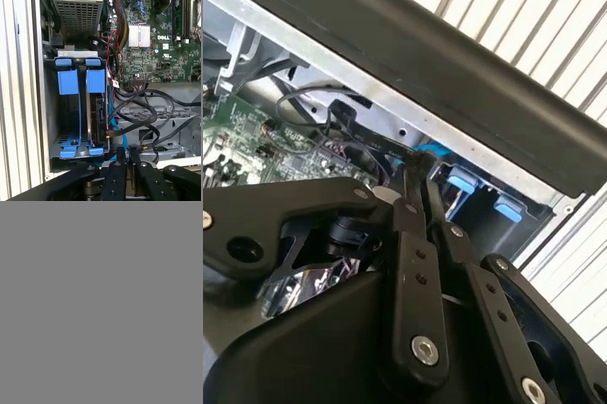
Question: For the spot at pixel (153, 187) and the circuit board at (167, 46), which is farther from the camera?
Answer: The circuit board at (167, 46) is the farther one.

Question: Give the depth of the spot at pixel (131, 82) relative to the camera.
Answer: Roughly 0.328 meters.

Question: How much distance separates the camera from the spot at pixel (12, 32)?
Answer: Close to 0.327 meters.

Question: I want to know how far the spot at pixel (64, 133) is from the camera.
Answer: It's about 0.275 meters away.

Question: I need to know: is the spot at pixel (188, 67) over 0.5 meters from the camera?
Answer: Nope.

